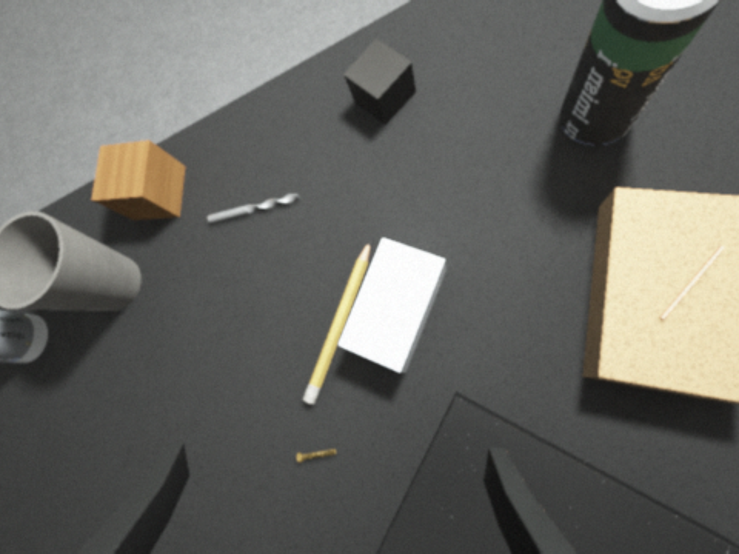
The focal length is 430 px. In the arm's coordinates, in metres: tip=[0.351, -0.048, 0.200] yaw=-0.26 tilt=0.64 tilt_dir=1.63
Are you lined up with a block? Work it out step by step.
Block: at (393, 305)
Going straight down, the gripper lands at: (410, 407)
Gap right in the image ~ -0.007 m
Gap up in the image ~ 0.074 m
Image right, in the arm's axes = (cos(yaw), sin(yaw)) = (cos(-0.26), sin(-0.26)) = (0.966, -0.257)
Image up, in the arm's axes = (-sin(yaw), cos(yaw)) = (0.257, 0.966)
Move = gap right * image right + gap up * image up = -0.007 * (0.966, -0.257) + 0.074 * (0.257, 0.966) = (0.012, 0.073) m
Goal = tip + move = (0.351, -0.048) + (0.012, 0.073) = (0.363, 0.025) m
Length of the move = sqrt(0.012**2 + 0.073**2) = 0.074 m
Lined up (within 0.02 m)? 0.074 >= 0.02, so no
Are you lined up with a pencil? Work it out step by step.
Pencil: at (336, 328)
Going straight down, the gripper lands at: (410, 407)
Gap right in the image ~ -0.057 m
Gap up in the image ~ 0.060 m
Image right, in the arm's axes = (cos(yaw), sin(yaw)) = (cos(-0.26), sin(-0.26)) = (0.966, -0.257)
Image up, in the arm's axes = (-sin(yaw), cos(yaw)) = (0.257, 0.966)
Move = gap right * image right + gap up * image up = -0.057 * (0.966, -0.257) + 0.060 * (0.257, 0.966) = (-0.040, 0.073) m
Goal = tip + move = (0.351, -0.048) + (-0.040, 0.073) = (0.311, 0.025) m
Length of the move = sqrt((-0.040)**2 + 0.073**2) = 0.083 m
Lined up (within 0.02 m)? 0.083 >= 0.02, so no
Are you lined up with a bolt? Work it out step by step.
Bolt: at (314, 454)
Going straight down, the gripper lands at: (410, 407)
Gap right in the image ~ -0.075 m
Gap up in the image ~ -0.038 m
Image right, in the arm's axes = (cos(yaw), sin(yaw)) = (cos(-0.26), sin(-0.26)) = (0.966, -0.257)
Image up, in the arm's axes = (-sin(yaw), cos(yaw)) = (0.257, 0.966)
Move = gap right * image right + gap up * image up = -0.075 * (0.966, -0.257) + (-0.038) * (0.257, 0.966) = (-0.082, -0.017) m
Goal = tip + move = (0.351, -0.048) + (-0.082, -0.017) = (0.269, -0.065) m
Length of the move = sqrt((-0.082)**2 + (-0.017)**2) = 0.084 m
Lined up (within 0.02 m)? 0.084 >= 0.02, so no
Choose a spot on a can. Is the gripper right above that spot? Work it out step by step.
Can: at (627, 63)
Going straight down, the gripper lands at: (410, 407)
Gap right in the image ~ 0.139 m
Gap up in the image ~ 0.201 m
Image right, in the arm's axes = (cos(yaw), sin(yaw)) = (cos(-0.26), sin(-0.26)) = (0.966, -0.257)
Image up, in the arm's axes = (-sin(yaw), cos(yaw)) = (0.257, 0.966)
Move = gap right * image right + gap up * image up = 0.139 * (0.966, -0.257) + 0.201 * (0.257, 0.966) = (0.186, 0.158) m
Goal = tip + move = (0.351, -0.048) + (0.186, 0.158) = (0.537, 0.110) m
Length of the move = sqrt(0.186**2 + 0.158**2) = 0.244 m
Lined up (within 0.02 m)? 0.244 >= 0.02, so no
